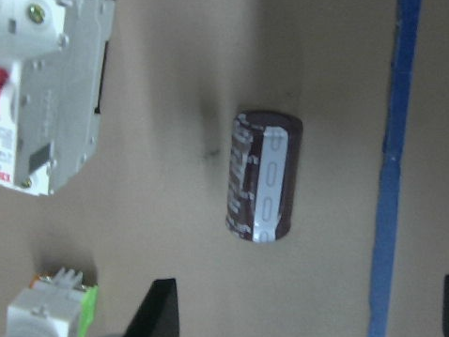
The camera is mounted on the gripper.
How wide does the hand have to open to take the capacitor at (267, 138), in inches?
approx. 1.1 inches
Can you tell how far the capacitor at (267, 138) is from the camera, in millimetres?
approx. 172 millimetres
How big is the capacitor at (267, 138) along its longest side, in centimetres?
approx. 5.6 centimetres
